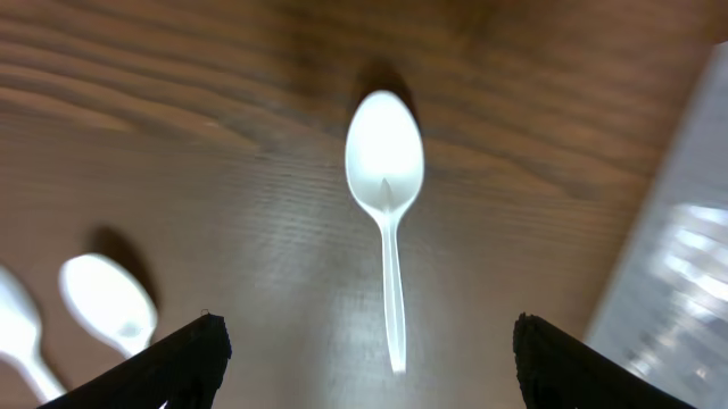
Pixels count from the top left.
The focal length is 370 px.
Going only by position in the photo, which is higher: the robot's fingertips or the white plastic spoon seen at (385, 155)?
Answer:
the white plastic spoon seen at (385, 155)
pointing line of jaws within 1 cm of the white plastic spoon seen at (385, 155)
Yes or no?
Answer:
no
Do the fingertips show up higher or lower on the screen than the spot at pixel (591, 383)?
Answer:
higher
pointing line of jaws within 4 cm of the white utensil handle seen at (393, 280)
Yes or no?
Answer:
no
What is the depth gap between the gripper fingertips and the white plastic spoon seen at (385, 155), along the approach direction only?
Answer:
approximately 9 cm
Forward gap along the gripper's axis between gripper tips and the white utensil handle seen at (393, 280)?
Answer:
approximately 9 cm
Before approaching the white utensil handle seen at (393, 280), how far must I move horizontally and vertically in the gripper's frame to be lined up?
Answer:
2 cm to the right, 5 cm down
